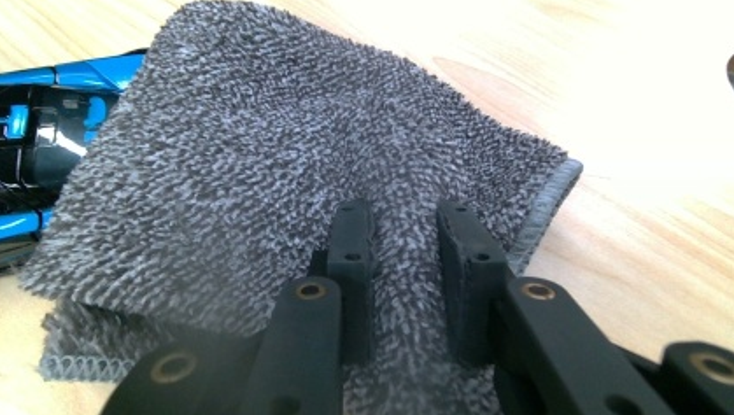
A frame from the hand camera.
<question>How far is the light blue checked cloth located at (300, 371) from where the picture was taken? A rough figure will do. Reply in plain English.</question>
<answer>I can't answer that: there isn't a light blue checked cloth in the photo.</answer>
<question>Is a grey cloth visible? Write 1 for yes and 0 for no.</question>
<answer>1</answer>
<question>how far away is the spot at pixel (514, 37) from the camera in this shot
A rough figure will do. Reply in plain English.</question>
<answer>By my estimate, the spot at pixel (514, 37) is 7 in from the camera.</answer>
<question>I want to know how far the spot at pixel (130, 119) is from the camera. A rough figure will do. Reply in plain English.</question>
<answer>The spot at pixel (130, 119) sits 4 in from the camera.</answer>
